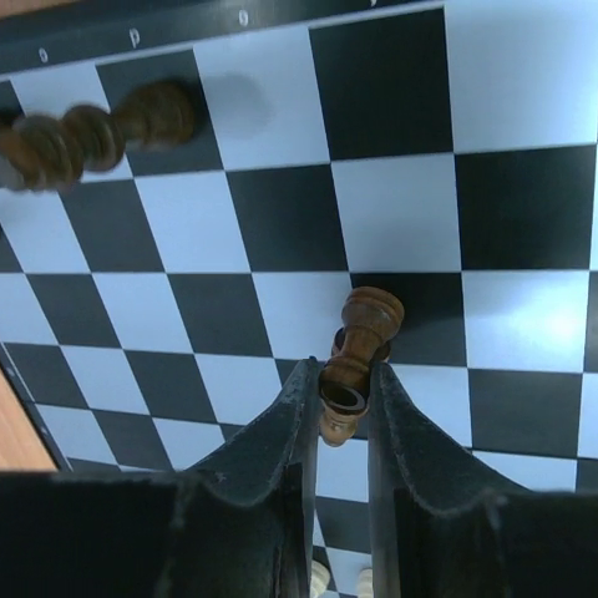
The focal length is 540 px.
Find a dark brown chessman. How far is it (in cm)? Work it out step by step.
Location: (40, 155)
Endpoints: (79, 105), (97, 171)
Apparent size = √((97 - 79)² + (171 - 105)²) = 68 px
True size ≈ 1.4 cm
Distance from the camera = focal length × true size / apparent size = 540 × 1.4 / 68 = 11.1 cm
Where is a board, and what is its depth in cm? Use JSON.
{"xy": [550, 165], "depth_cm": 12.4}
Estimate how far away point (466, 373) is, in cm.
16.0
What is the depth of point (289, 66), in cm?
13.0
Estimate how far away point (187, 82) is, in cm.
13.9
